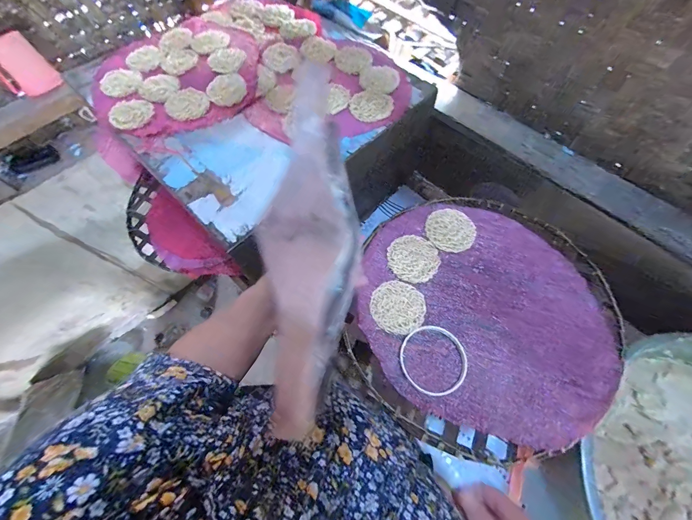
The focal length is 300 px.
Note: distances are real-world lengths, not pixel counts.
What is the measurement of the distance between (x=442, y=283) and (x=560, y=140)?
1.841 ft

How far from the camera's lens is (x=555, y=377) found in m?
0.402

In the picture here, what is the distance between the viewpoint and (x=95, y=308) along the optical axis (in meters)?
1.200

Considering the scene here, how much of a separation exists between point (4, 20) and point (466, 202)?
1.124m

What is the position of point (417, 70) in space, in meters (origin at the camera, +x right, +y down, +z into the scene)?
(0.211, -0.559, 0.894)

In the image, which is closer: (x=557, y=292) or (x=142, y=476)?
(x=142, y=476)

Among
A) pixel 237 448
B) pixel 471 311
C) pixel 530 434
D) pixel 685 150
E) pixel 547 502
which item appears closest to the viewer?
pixel 237 448

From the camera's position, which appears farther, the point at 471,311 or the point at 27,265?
the point at 27,265

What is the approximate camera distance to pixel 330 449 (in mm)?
264

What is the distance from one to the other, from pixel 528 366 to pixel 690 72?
57.7 centimetres

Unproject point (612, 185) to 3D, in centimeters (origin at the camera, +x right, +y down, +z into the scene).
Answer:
(59.5, -16.6, 67.6)

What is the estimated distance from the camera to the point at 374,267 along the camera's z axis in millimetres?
477

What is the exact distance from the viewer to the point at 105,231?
3.386 ft

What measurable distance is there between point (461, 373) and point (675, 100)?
0.638m

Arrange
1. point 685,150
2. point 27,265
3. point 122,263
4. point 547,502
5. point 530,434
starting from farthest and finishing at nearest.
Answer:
point 122,263, point 27,265, point 685,150, point 547,502, point 530,434

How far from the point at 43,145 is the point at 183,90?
55.2 cm

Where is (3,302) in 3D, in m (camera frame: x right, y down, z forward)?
(-1.066, 0.132, 0.946)

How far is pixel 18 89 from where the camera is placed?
2.532 feet

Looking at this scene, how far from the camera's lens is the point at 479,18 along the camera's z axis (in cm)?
69.1

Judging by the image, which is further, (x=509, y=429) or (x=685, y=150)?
(x=685, y=150)

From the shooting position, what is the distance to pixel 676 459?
454 millimetres

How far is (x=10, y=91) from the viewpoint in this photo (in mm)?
767

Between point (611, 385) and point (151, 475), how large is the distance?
50.6 centimetres
